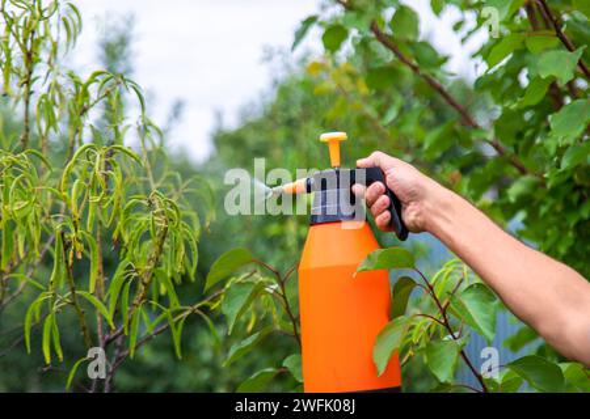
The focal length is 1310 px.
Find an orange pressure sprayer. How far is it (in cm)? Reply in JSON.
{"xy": [338, 284], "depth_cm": 147.1}
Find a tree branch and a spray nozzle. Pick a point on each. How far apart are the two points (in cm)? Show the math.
Tree branch: at (446, 97), depth ~ 213.2 cm
Spray nozzle: at (294, 187), depth ~ 156.6 cm
Difference in the image plane ~ 29.3 cm
Depth difference = 213.2 - 156.6 = 56.6 cm
Total distance = sqrt(difference in the image plane**2 + depth difference**2) = sqrt(29.3**2 + 56.6**2) = 63.7 cm
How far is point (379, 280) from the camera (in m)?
1.50
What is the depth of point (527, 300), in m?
1.41
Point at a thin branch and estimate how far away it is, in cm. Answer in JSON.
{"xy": [452, 331], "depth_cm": 160.6}
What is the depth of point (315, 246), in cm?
149.2
